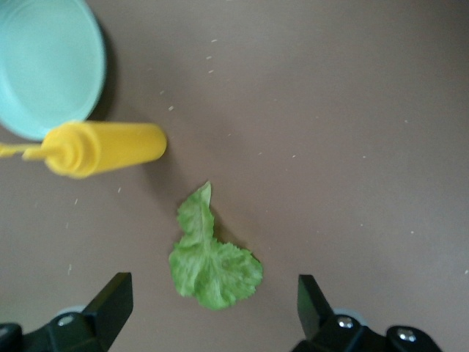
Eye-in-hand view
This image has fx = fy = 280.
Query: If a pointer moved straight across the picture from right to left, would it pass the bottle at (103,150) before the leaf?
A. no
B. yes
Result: A. no
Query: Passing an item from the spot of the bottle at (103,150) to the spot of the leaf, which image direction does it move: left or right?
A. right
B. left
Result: A. right
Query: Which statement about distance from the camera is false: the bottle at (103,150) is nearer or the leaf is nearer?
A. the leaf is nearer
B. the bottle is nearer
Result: A. the leaf is nearer
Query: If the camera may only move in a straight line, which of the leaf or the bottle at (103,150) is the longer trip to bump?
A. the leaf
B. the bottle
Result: A. the leaf
